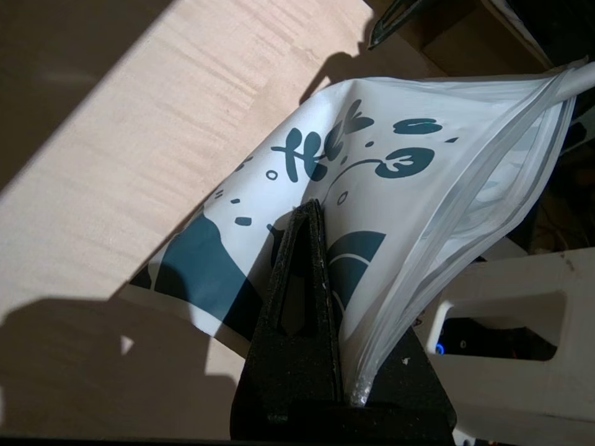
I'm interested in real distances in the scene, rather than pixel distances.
Between the spot at pixel x=436, y=33 and the spot at pixel x=161, y=103, the distance is 56 inches.
The estimated depth of the spot at pixel x=436, y=33 from the camera is 55 inches.
Of the spot at pixel x=178, y=137 and the spot at pixel x=33, y=390, the one in front from the camera's view is the spot at pixel x=33, y=390.
The spot at pixel x=480, y=397 appears at a camera distance of 13 inches.
The distance from the camera to the spot at pixel x=72, y=168 comes out to 8 inches.
Going straight from the spot at pixel x=157, y=362 to the spot at pixel x=178, y=137 covers 5 inches.
From where the picture was taken, the spot at pixel x=161, y=103 is about 9 inches away.
From the lens, the spot at pixel x=157, y=362 is about 8 inches away.
